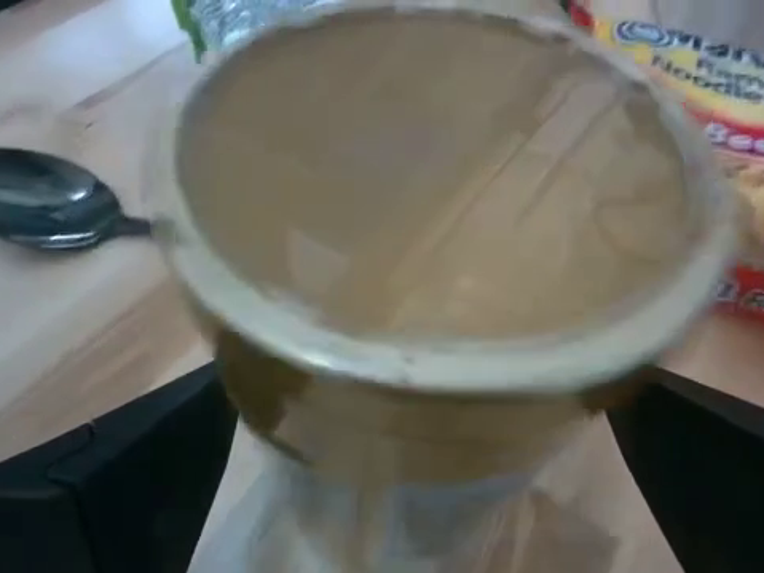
### You're looking through the wrist camera. How would you move to aim straight at the black spoon at (26,193)? Measure in mm. Answer in a sentence.
The lateral and vertical move bringing the gripper in line with the black spoon at (26,193) is 126 millimeters to the left and 29 millimeters up.

### The black spoon at (26,193) — how far ahead of the fingertips along the approach axis? Measure in mm. Answer in a sentence.
The approach depth from the fingertips to the black spoon at (26,193) is about 70 millimeters.

